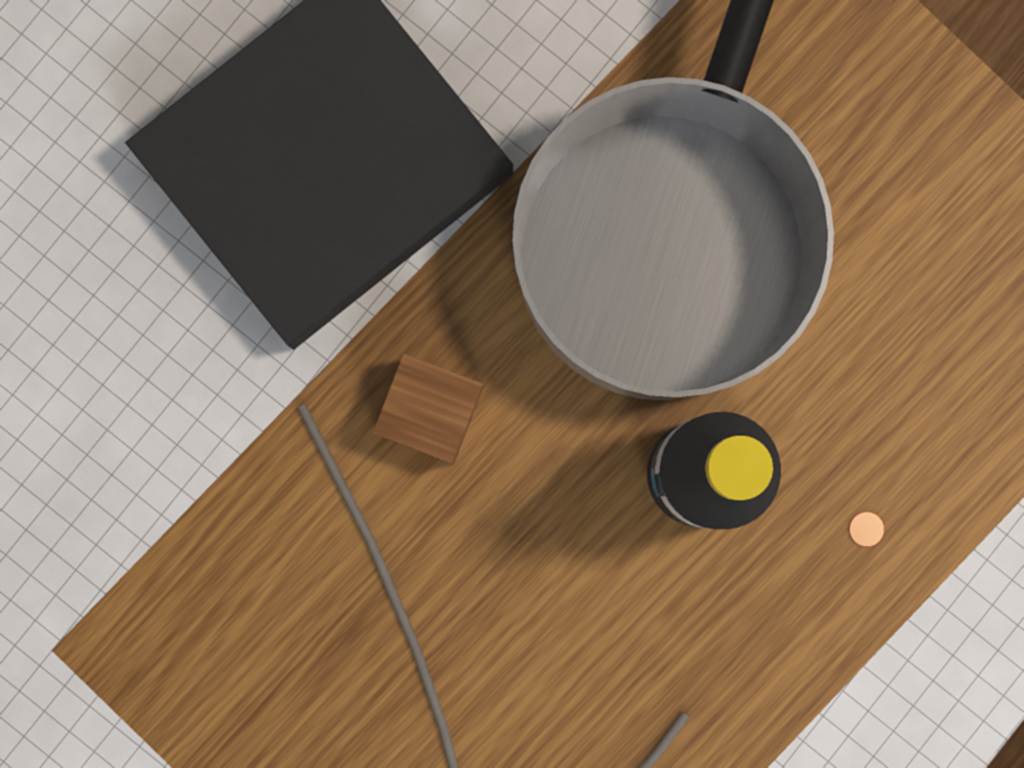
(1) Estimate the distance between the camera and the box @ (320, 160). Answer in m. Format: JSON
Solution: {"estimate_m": 1.27}
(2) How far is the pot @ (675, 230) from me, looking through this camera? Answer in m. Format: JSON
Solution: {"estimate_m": 1.31}
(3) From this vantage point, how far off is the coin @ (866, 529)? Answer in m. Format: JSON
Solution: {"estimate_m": 1.30}
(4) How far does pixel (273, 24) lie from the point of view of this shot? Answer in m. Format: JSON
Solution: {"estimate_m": 1.28}
